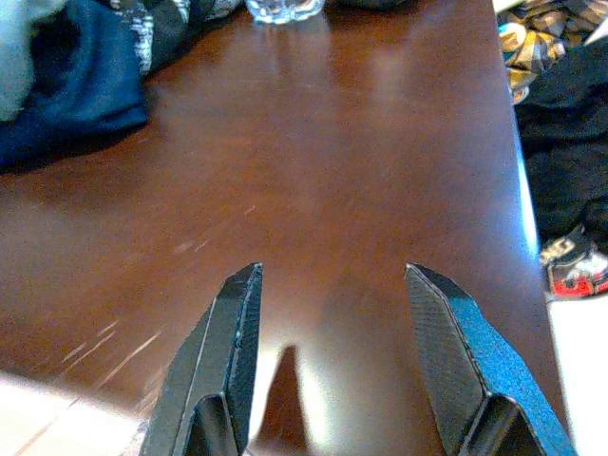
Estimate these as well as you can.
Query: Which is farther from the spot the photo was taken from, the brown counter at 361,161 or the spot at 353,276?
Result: The brown counter at 361,161
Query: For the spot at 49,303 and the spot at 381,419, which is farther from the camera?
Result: The spot at 49,303
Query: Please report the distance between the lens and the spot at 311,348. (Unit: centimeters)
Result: 14.5 cm
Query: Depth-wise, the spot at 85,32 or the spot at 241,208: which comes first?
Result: The spot at 241,208
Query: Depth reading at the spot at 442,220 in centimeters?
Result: 18.6 cm
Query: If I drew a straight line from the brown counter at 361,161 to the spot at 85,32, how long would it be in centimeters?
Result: 19.2 cm
